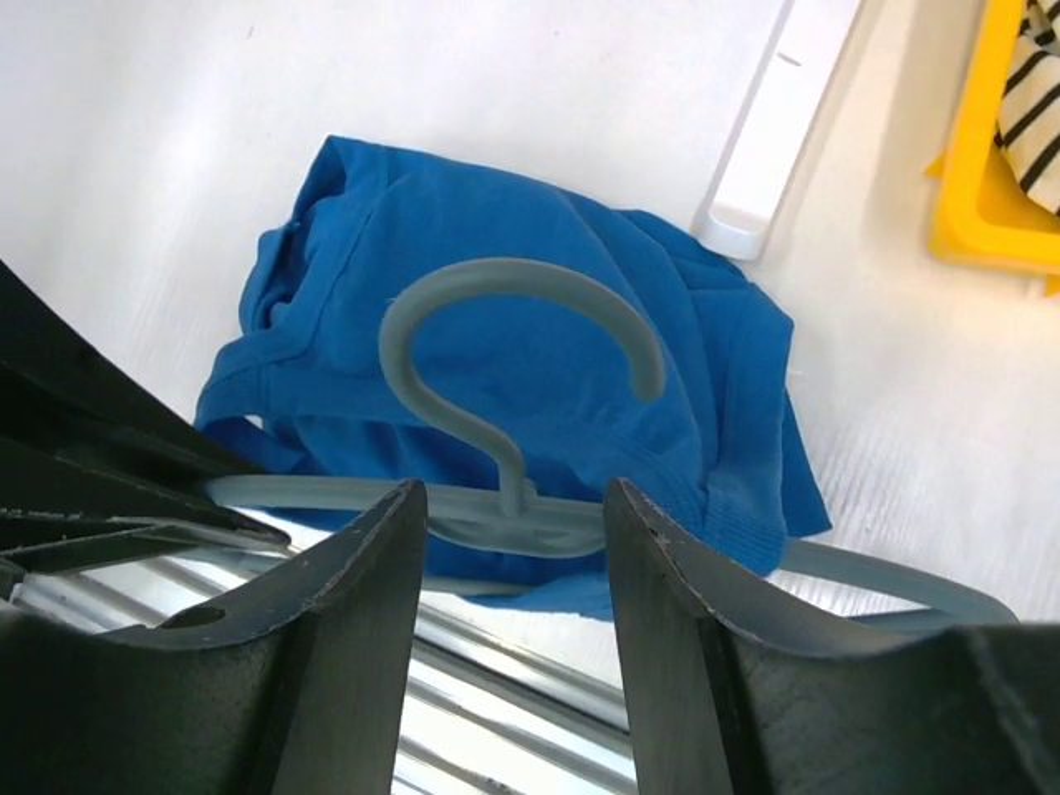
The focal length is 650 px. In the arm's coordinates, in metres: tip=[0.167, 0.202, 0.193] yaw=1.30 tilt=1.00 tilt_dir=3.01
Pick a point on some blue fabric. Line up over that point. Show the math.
Blue fabric: pixel (385, 216)
Where the gripper would land: (536, 489)
Offset right in the picture ≈ -0.098 m
Offset up in the picture ≈ 0.129 m
Picture right, in the arm's axes = (cos(yaw), sin(yaw)) = (cos(1.30), sin(1.30)) = (0.267, 0.964)
Picture up, in the arm's axes = (-sin(yaw), cos(yaw)) = (-0.964, 0.267)
Move = offset right × picture right + offset up × picture up = -0.098 × (0.267, 0.964) + 0.129 × (-0.964, 0.267) = (-0.151, -0.060) m
Target = tip + move = (0.167, 0.202) + (-0.151, -0.060) = (0.016, 0.142) m
Length of the move = √((-0.151)² + (-0.060)²) = 0.162 m
Lined up already (within 0.02 m)? 0.162 ≥ 0.02, so no
